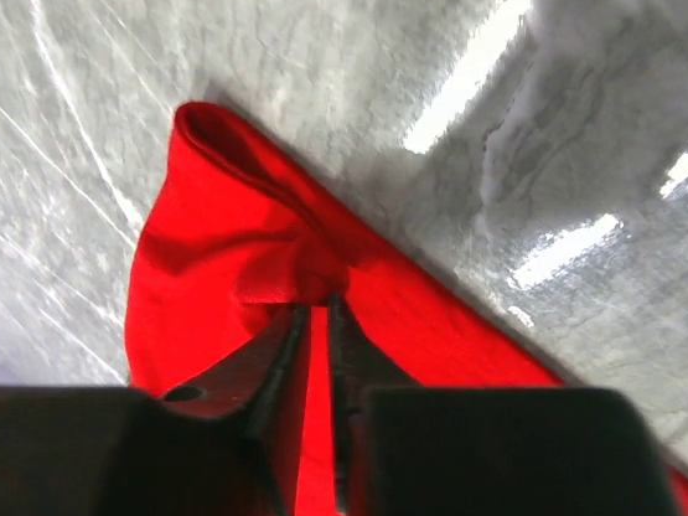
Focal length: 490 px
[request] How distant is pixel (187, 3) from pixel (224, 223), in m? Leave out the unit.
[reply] 0.074
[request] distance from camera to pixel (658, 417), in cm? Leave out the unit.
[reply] 14.0
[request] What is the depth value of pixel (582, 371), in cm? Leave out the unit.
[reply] 14.5
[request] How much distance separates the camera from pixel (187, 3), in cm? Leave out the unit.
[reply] 13.8
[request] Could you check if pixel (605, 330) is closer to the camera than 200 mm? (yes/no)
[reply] yes
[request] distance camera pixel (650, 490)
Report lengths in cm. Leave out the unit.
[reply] 3.0
